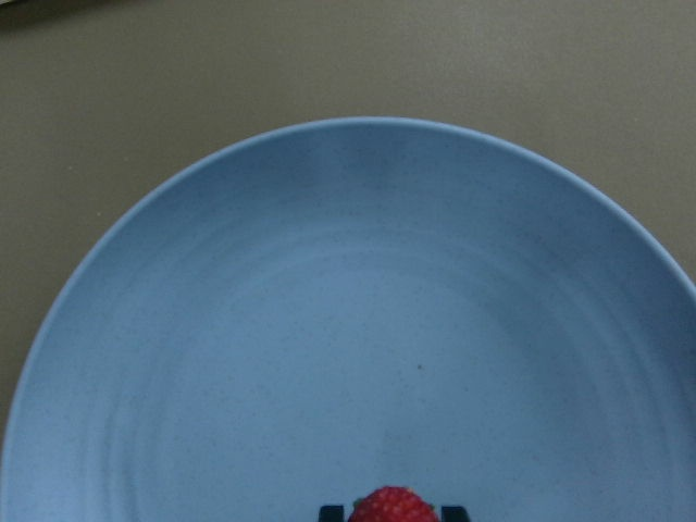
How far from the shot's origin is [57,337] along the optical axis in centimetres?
16.1

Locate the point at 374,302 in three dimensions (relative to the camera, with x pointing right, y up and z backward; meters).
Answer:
(0.009, -0.015, -0.177)

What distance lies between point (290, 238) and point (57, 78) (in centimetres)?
12.2

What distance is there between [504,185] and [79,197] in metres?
0.16

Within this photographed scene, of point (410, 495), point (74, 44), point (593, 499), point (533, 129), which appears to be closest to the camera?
point (410, 495)

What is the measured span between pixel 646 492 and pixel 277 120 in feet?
0.57

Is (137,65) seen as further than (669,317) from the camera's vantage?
Yes

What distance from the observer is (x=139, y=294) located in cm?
17.2

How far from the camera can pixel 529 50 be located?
0.19m

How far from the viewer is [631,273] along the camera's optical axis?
0.15 m

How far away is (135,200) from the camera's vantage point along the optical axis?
19.4 cm

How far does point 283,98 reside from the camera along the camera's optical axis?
0.19 m

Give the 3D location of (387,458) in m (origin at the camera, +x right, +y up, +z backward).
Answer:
(0.013, -0.067, -0.170)

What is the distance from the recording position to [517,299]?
170mm

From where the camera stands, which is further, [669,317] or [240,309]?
[240,309]

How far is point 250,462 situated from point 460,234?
0.350 feet

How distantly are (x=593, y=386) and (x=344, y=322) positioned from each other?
83 millimetres

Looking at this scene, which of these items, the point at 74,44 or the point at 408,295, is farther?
the point at 74,44

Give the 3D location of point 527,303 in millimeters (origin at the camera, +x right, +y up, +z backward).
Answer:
(60, -15, -169)

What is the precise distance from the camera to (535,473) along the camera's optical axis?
164mm

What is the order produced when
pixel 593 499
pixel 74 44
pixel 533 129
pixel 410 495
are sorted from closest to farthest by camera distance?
pixel 410 495 < pixel 593 499 < pixel 533 129 < pixel 74 44

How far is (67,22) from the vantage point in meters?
0.21

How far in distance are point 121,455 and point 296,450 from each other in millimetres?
60
